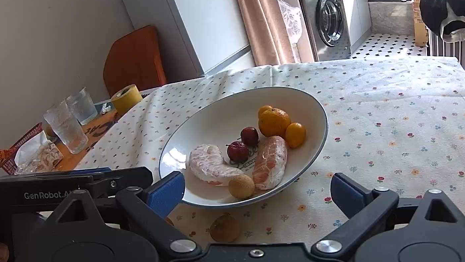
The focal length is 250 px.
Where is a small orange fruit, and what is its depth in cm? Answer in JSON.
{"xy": [296, 133], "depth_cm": 28.1}
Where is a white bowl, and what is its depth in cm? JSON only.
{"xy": [218, 124], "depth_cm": 35.9}
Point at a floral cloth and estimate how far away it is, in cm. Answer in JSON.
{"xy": [412, 125], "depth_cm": 25.7}
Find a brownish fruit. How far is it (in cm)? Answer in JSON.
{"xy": [224, 230], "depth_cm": 20.6}
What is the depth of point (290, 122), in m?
0.301
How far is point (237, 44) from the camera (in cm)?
121.8
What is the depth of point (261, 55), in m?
1.305
